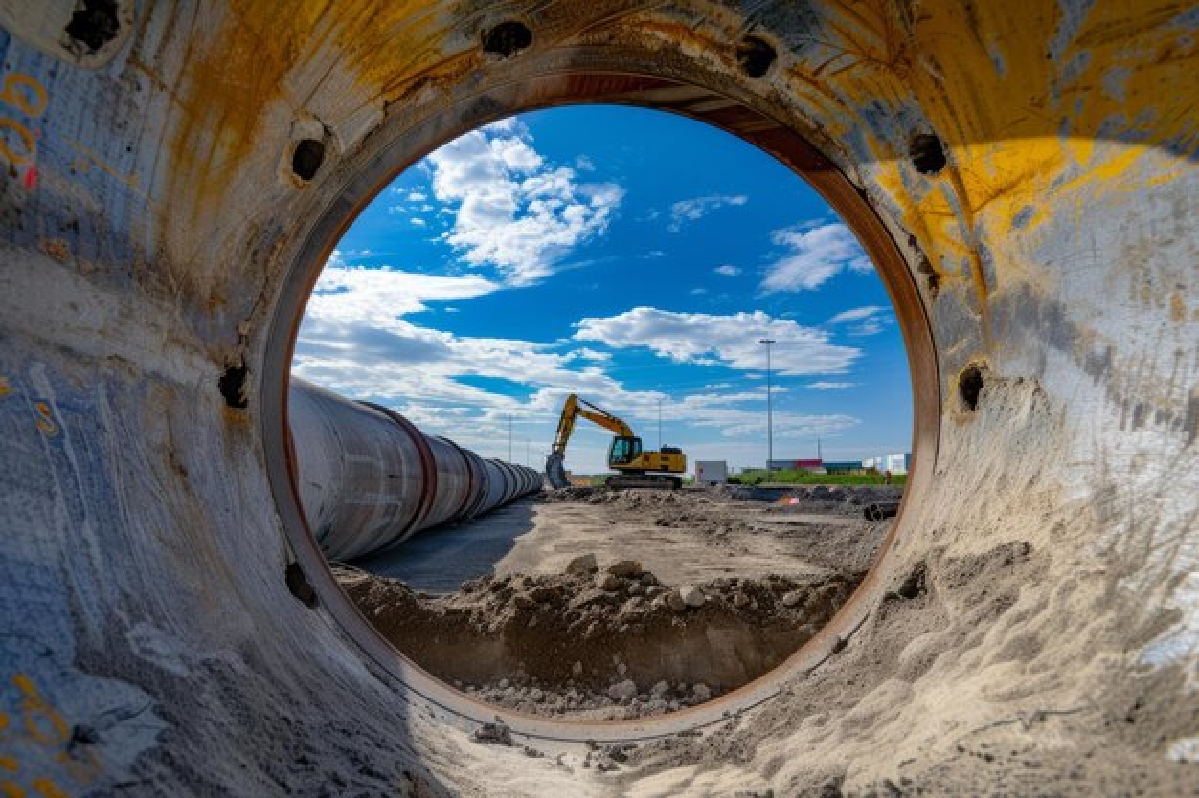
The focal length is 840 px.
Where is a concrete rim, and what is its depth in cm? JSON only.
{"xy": [575, 94], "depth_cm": 204.1}
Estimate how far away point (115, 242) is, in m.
1.361
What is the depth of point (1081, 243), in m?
1.495
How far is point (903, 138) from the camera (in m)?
1.779
